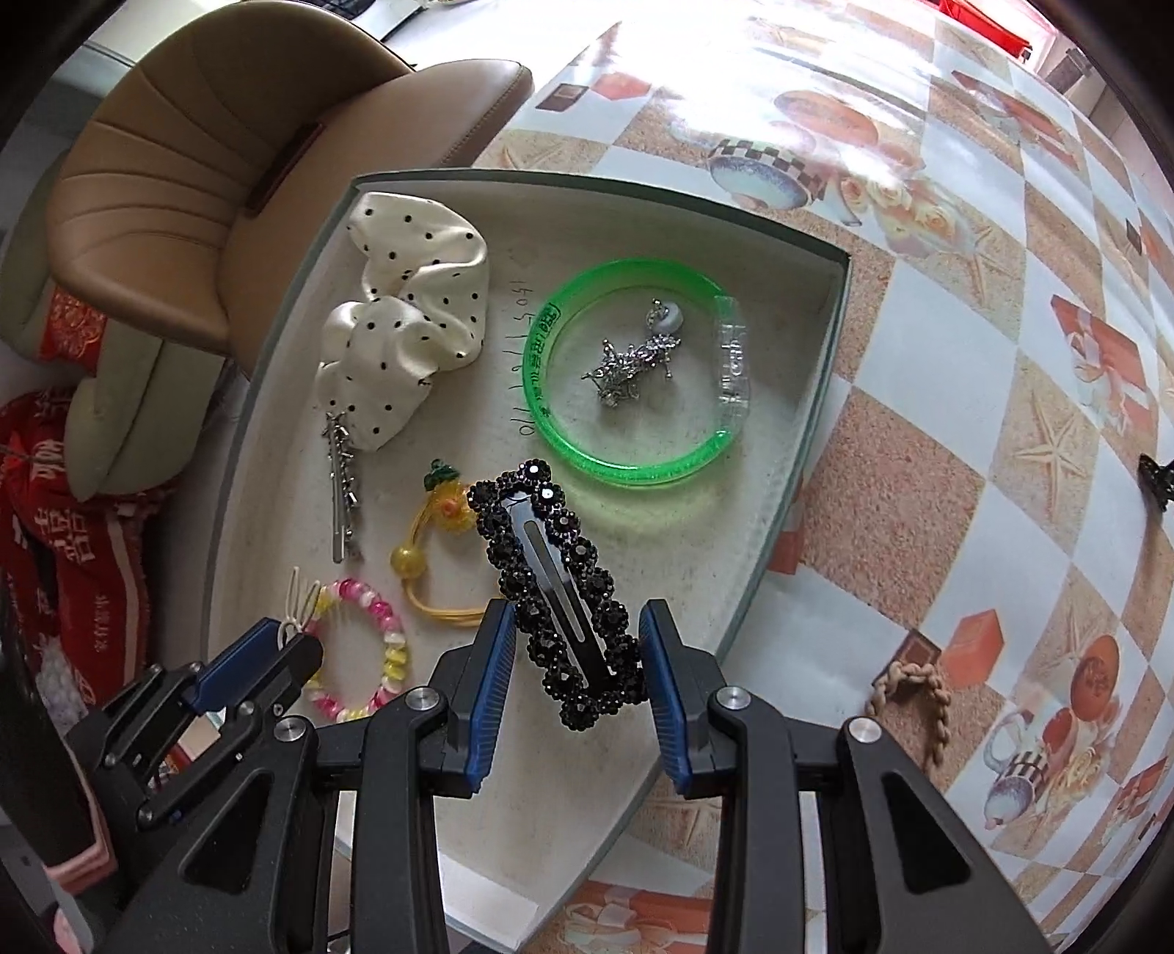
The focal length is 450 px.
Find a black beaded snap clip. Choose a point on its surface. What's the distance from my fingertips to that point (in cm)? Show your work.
Where the fingertips would meet: at (578, 625), depth ≈ 12.9 cm
Black beaded snap clip: at (569, 610), depth ≈ 12.4 cm
Forward = object depth − fingertip depth = 12.4 − 12.9 = -0.5 cm
Right of the fingertips ≈ -0.3 cm
Down from the fingertips ≈ -0.6 cm
Straight-line distance = √(forward² + right² + down²) = √((-0.5)² + (-0.3)² + (-0.6)²) = 0.8 cm
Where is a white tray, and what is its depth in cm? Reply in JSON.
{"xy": [560, 793], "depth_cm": 15.1}
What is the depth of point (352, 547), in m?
0.175
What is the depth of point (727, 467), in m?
0.141
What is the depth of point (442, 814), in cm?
16.5
